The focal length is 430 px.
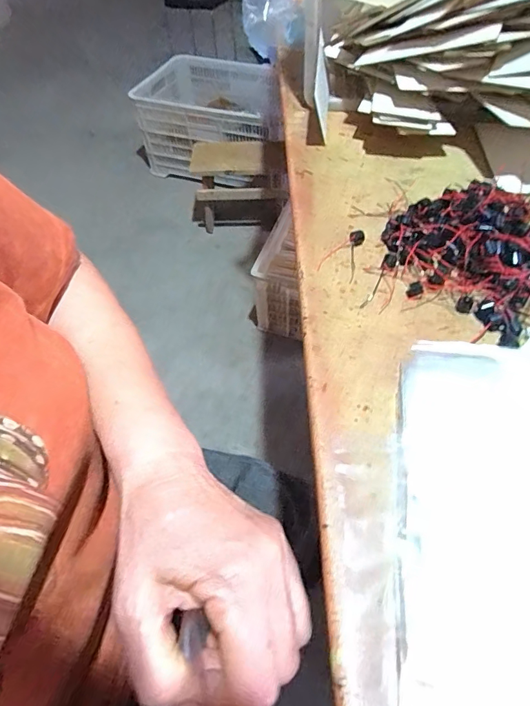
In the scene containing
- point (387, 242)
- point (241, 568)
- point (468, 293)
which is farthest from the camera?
point (387, 242)

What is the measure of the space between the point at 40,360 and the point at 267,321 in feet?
3.345

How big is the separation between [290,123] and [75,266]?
1.112 feet

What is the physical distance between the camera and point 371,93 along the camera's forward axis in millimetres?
505

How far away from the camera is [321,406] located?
0.976 feet

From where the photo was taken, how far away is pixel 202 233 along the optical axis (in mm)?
1584

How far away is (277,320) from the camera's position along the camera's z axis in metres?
1.228

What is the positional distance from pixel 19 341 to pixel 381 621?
0.804 feet

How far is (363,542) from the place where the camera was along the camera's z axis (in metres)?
0.247

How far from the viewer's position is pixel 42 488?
0.786ft

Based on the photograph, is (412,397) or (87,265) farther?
(87,265)

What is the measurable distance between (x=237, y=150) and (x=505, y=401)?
4.736 feet

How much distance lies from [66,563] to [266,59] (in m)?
2.775

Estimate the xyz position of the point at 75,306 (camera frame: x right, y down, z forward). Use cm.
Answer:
(-14.6, -3.8, 34.1)

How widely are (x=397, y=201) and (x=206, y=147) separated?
4.381 feet

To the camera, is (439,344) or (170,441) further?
(439,344)

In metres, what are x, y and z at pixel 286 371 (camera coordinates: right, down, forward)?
(0.063, 0.047, 1.223)

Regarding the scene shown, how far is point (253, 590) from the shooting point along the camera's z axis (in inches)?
7.95

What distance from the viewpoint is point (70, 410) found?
26.5 centimetres

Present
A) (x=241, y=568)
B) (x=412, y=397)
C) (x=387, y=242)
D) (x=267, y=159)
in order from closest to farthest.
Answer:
1. (x=241, y=568)
2. (x=412, y=397)
3. (x=387, y=242)
4. (x=267, y=159)

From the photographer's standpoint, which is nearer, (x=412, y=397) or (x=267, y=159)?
(x=412, y=397)

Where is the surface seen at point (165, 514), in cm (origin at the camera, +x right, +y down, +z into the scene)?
(-4.8, 7.9, 22.3)

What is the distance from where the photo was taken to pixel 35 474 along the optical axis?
237 mm
